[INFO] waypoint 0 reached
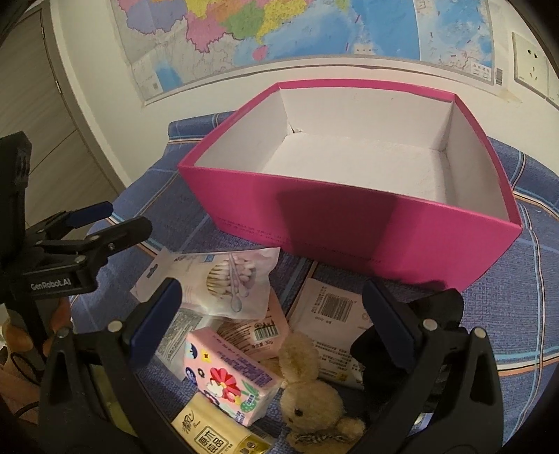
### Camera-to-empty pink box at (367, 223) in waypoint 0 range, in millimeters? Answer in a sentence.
The empty pink box at (367, 223) in waypoint 0 appears at a camera distance of 135 millimeters.

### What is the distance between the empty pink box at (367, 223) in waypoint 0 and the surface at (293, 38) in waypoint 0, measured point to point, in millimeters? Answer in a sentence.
Taking depth into account, the empty pink box at (367, 223) in waypoint 0 and the surface at (293, 38) in waypoint 0 are 332 millimeters apart.

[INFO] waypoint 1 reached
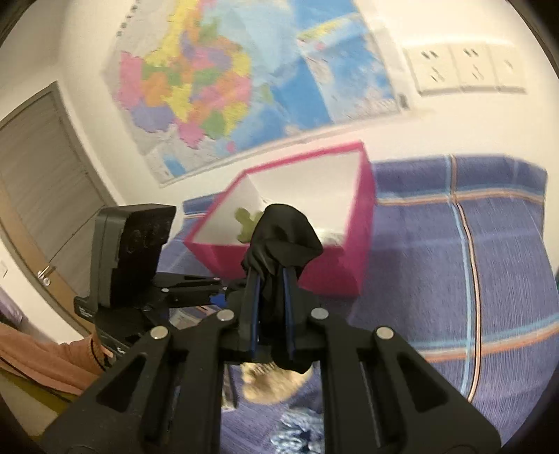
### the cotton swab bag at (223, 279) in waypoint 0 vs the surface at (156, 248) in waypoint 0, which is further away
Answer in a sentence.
Between the cotton swab bag at (223, 279) in waypoint 0 and the surface at (156, 248) in waypoint 0, the more distant from the lens is the surface at (156, 248) in waypoint 0.

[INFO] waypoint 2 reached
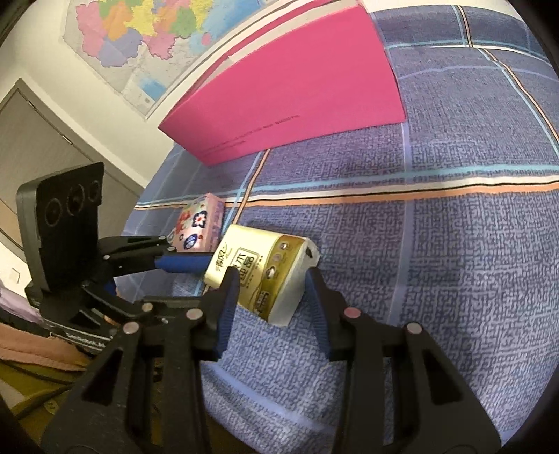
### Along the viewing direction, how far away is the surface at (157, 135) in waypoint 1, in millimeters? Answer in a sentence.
The camera's distance to the surface at (157, 135) in waypoint 1 comes out to 646 millimeters.

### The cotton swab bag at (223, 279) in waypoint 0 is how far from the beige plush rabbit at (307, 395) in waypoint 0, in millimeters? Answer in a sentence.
The Euclidean distance from the beige plush rabbit at (307, 395) in waypoint 0 to the cotton swab bag at (223, 279) in waypoint 0 measures 130 millimeters.

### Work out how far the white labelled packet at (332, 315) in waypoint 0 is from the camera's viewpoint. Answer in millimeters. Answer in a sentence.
The depth of the white labelled packet at (332, 315) in waypoint 0 is 165 millimeters.

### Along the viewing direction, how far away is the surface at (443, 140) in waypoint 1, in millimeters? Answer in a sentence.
The estimated depth of the surface at (443, 140) in waypoint 1 from the camera is 278 millimeters.

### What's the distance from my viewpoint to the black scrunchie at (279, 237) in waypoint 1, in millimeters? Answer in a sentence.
The distance from the camera to the black scrunchie at (279, 237) in waypoint 1 is 137 millimeters.

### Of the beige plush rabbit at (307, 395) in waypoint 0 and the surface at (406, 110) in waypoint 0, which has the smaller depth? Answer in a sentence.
Of the beige plush rabbit at (307, 395) in waypoint 0 and the surface at (406, 110) in waypoint 0, the camera is closer to the beige plush rabbit at (307, 395) in waypoint 0.

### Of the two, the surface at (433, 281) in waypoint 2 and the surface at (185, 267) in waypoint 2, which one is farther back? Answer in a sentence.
Between the surface at (433, 281) in waypoint 2 and the surface at (185, 267) in waypoint 2, the greater distance from the camera belongs to the surface at (185, 267) in waypoint 2.

